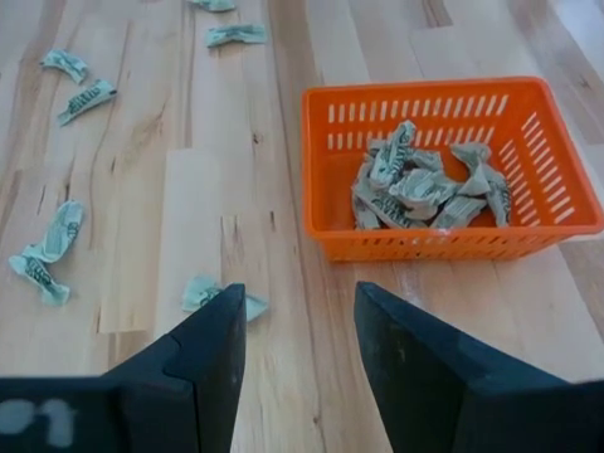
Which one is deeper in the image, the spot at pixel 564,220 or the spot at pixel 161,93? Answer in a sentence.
The spot at pixel 161,93, it's more distant.
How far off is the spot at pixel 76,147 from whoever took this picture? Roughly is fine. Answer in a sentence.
It's 13 inches away.
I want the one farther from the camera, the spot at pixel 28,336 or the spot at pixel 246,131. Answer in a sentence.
It would be the spot at pixel 246,131.
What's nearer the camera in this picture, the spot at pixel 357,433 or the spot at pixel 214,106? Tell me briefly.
The spot at pixel 357,433, by the look of it.
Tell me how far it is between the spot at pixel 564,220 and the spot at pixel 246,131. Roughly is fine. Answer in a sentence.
That's roughly 9 inches.
